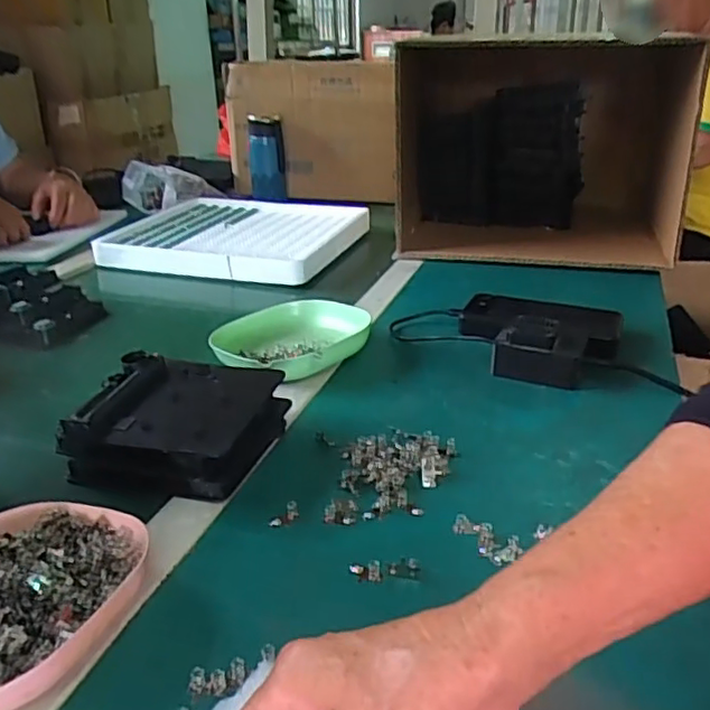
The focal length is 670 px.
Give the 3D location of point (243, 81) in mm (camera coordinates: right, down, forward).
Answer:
(-188, -462, 1134)

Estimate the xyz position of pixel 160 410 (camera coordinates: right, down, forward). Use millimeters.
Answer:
(-143, 41, 493)

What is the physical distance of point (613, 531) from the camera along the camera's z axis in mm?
259

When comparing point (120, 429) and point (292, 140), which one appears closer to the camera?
point (120, 429)

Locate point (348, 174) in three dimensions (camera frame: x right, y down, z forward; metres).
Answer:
(-0.011, -0.335, 1.245)

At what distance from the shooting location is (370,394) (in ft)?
1.915

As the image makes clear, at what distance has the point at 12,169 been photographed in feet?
3.787

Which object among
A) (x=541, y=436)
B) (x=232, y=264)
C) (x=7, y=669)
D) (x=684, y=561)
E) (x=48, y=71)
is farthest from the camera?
(x=48, y=71)

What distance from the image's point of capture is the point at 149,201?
1129mm

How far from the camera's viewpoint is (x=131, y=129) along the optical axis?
232.2 cm

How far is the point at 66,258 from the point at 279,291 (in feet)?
1.043

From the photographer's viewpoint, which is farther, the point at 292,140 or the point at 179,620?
the point at 292,140

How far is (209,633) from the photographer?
350mm

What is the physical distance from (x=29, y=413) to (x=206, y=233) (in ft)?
1.533

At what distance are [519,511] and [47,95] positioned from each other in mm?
2400

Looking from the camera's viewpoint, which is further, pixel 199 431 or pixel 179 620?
pixel 199 431

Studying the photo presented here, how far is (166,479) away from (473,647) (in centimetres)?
27.8

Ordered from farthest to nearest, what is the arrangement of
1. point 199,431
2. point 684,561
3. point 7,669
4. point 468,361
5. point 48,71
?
point 48,71
point 468,361
point 199,431
point 7,669
point 684,561

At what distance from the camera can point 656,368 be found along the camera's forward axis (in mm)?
617

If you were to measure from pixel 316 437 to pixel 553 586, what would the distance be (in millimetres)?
286

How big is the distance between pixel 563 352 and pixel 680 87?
80.6 centimetres

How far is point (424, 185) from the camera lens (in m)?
1.010

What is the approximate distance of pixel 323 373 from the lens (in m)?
0.607
